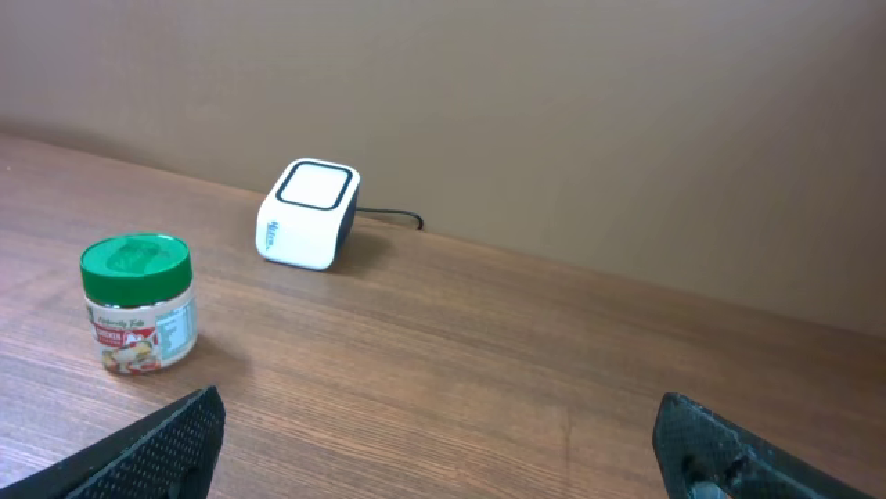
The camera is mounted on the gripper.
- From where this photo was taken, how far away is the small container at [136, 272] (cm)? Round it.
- 29 centimetres
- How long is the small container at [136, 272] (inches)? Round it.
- 4 inches
